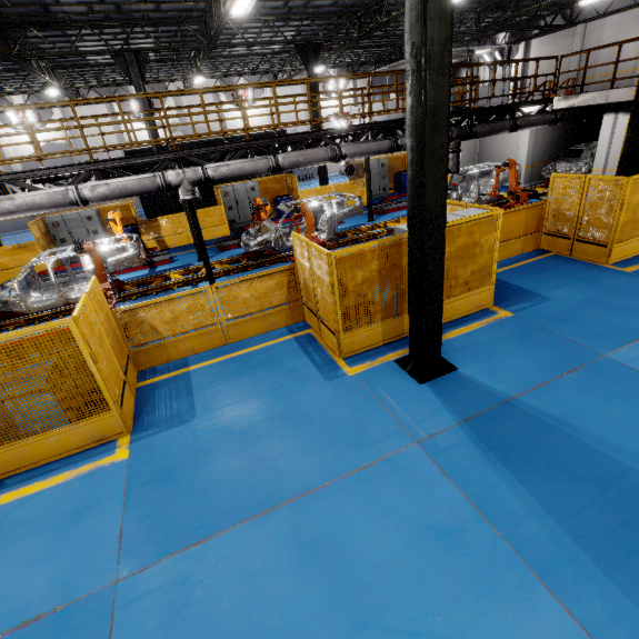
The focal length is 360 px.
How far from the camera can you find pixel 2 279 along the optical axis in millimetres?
15176

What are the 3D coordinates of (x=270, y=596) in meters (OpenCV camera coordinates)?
(-0.50, 2.83, 3.72)

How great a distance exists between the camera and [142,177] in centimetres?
892

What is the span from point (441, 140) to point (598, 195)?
7263 millimetres

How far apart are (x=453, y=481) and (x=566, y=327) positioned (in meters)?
4.66

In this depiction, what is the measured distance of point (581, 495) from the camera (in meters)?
4.23

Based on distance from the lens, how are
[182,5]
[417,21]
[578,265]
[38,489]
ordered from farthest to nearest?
1. [182,5]
2. [578,265]
3. [38,489]
4. [417,21]

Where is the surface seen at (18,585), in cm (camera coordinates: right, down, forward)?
(-343, 302, 413)

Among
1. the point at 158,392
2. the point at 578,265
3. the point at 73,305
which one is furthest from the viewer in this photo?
the point at 73,305

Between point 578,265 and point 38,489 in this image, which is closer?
point 38,489

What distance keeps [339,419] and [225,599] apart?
8.94ft

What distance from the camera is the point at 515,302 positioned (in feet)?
27.5

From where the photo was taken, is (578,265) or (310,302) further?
(578,265)

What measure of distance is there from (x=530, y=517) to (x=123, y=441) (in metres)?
5.92

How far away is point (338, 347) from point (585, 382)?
418cm

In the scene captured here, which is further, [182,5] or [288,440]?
[182,5]

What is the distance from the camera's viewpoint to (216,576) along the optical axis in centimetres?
395

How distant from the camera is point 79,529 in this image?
183 inches

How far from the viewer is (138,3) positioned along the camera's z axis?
12.7 metres

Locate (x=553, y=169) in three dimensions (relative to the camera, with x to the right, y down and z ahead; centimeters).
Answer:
(1183, -760, 1777)

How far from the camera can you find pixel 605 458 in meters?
4.60

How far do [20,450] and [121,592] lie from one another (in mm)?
3076

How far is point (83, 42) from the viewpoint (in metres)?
16.3
